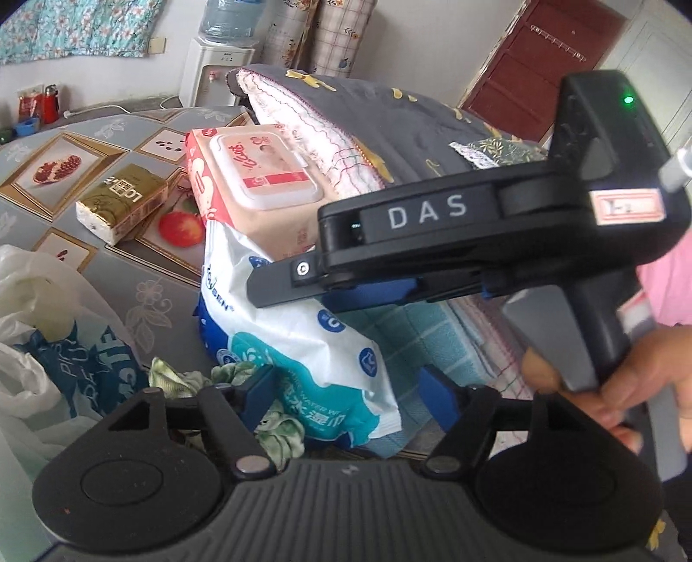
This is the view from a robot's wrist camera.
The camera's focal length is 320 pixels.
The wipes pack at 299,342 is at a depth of 5.5 in.
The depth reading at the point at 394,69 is 70.7 in.
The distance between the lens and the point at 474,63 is 79.7 in.
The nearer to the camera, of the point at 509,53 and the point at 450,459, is the point at 450,459.
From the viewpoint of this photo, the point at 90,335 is 5.5 in away.
